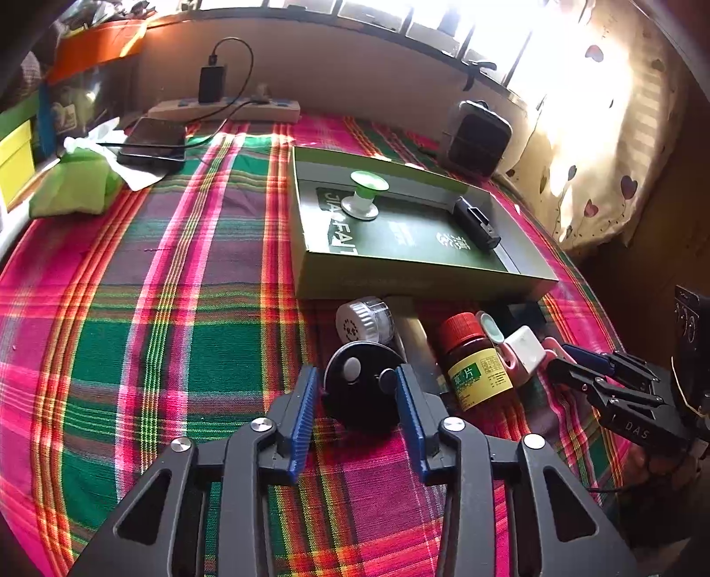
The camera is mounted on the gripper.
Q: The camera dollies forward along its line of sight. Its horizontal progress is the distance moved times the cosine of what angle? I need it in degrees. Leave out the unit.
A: 46
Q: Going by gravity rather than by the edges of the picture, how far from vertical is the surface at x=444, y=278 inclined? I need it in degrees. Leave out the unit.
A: 1
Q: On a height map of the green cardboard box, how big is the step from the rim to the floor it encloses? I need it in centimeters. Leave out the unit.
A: 3.6
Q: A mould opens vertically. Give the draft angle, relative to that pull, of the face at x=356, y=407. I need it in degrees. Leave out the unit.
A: 58
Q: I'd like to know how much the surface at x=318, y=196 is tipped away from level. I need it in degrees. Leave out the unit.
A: 1
